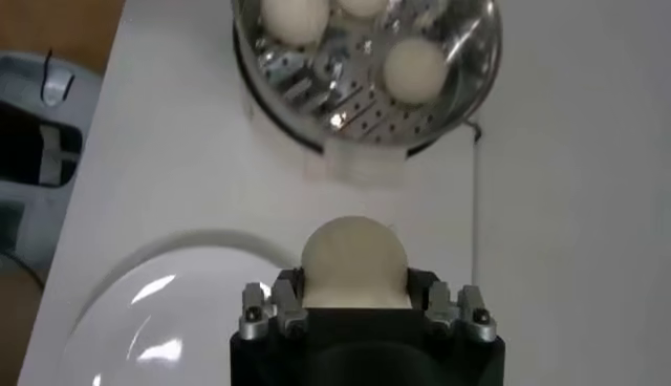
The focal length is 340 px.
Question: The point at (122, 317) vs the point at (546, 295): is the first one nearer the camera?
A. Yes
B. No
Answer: A

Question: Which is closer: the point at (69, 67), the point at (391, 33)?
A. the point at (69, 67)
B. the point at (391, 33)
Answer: B

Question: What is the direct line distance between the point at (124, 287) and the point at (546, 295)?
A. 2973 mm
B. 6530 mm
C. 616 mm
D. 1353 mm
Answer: C

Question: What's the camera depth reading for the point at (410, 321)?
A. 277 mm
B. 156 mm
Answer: B

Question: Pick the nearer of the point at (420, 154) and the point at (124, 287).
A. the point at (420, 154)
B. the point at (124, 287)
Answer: B

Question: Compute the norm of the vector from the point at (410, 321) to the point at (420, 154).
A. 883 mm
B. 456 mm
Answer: B

